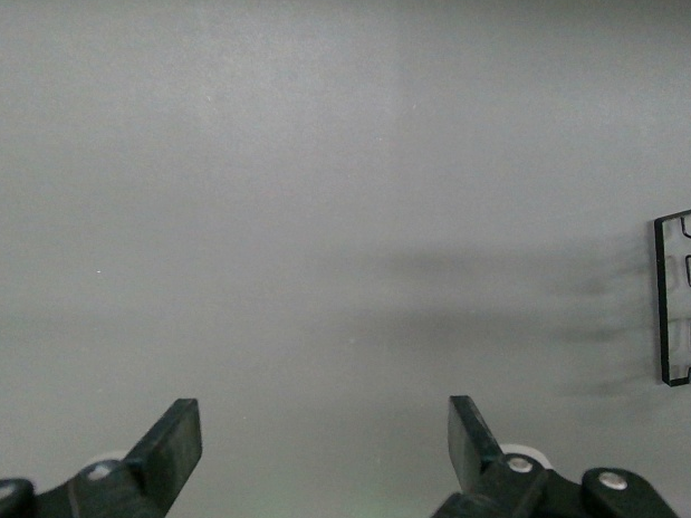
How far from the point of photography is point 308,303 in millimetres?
539

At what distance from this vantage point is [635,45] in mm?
462

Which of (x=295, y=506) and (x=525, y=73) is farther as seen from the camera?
(x=295, y=506)

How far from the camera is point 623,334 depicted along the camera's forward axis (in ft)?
1.778

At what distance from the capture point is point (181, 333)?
0.552 metres

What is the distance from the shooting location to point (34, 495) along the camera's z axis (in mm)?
107

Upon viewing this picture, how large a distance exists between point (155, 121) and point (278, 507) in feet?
1.770

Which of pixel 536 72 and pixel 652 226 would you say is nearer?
pixel 536 72

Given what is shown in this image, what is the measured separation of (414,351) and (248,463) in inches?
11.12

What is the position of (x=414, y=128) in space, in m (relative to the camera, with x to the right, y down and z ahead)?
(0.078, -0.146, 0.487)

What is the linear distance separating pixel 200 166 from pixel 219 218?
6.2cm

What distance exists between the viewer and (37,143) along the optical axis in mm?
498

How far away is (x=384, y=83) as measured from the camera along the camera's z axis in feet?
1.563

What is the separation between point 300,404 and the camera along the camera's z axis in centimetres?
57.4

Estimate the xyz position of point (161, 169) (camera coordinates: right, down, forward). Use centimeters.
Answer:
(-21.3, -10.4, 50.3)

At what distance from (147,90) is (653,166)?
0.582 metres

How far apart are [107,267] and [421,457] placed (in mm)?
479

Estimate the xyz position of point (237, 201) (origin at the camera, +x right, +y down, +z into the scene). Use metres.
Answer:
(-0.127, -0.067, 0.510)

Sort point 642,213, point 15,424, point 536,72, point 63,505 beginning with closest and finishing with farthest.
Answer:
point 63,505
point 536,72
point 642,213
point 15,424

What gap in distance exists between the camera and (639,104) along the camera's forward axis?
1.562 ft

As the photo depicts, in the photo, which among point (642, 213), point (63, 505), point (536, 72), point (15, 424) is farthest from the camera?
point (15, 424)

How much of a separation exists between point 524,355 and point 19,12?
699 mm

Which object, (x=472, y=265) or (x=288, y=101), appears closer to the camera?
(x=288, y=101)
